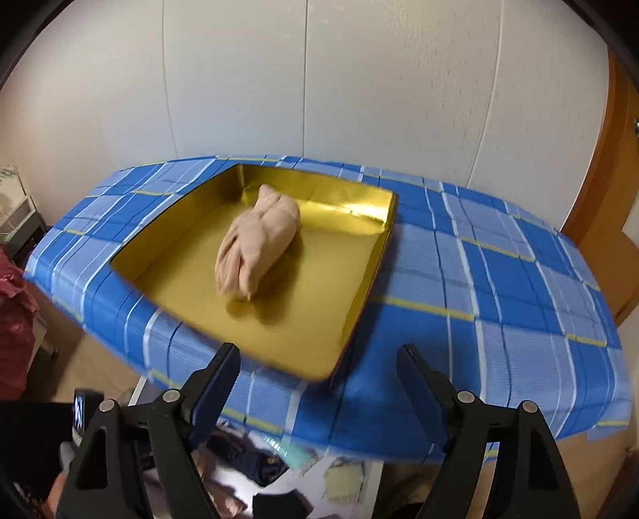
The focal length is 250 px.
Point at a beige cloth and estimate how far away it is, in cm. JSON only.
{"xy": [258, 236], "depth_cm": 24.3}
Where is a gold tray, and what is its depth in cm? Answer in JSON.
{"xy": [296, 327], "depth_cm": 24.1}
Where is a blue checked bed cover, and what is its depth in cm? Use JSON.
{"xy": [495, 296], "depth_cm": 25.5}
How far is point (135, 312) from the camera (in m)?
0.24
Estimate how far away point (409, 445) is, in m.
0.17
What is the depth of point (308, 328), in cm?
24.0
